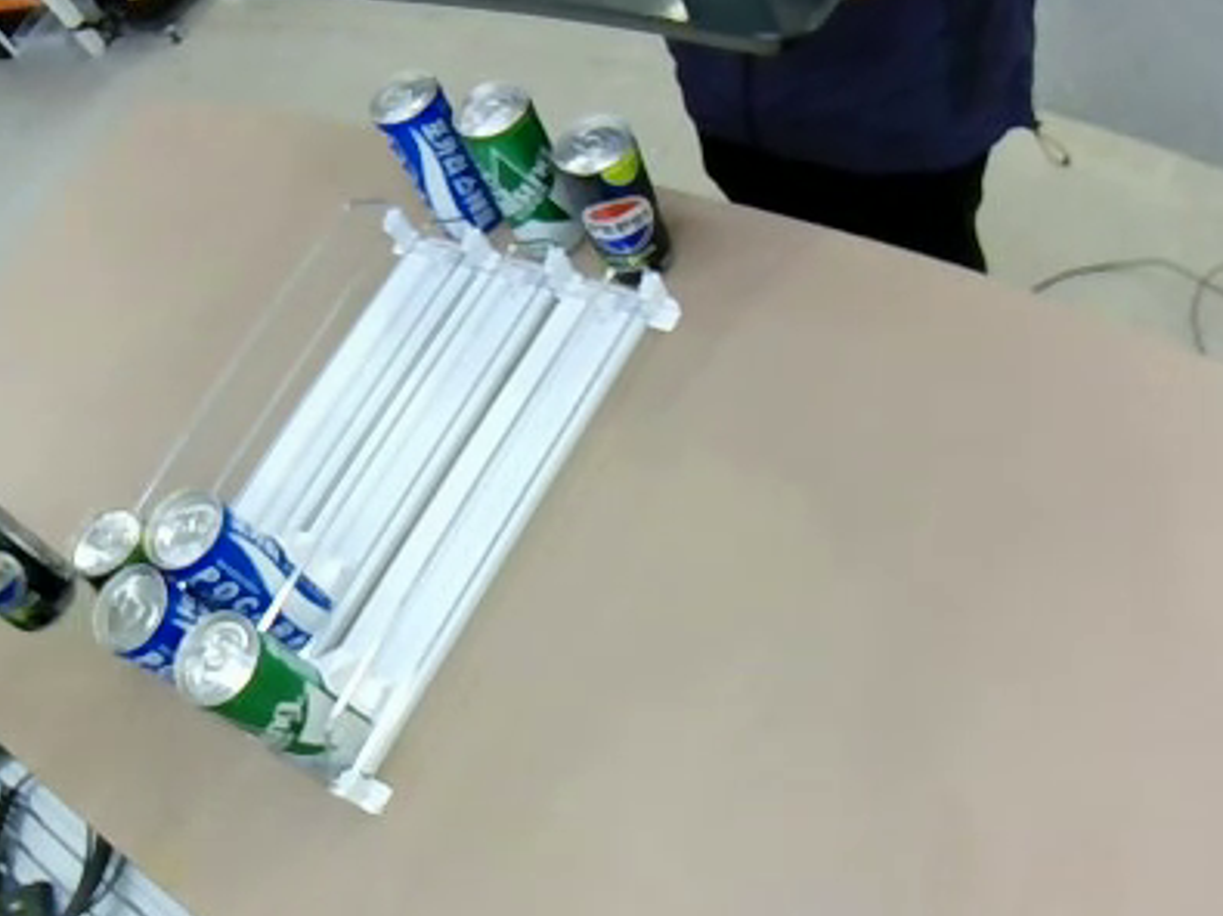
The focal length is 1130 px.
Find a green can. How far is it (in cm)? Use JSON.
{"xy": [233, 673], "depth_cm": 55.9}
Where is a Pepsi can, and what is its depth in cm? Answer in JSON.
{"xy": [413, 109], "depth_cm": 70.3}
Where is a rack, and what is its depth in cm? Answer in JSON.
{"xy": [419, 413], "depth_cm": 75.7}
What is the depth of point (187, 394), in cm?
86.4
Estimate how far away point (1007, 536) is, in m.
0.583
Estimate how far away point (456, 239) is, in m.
0.815
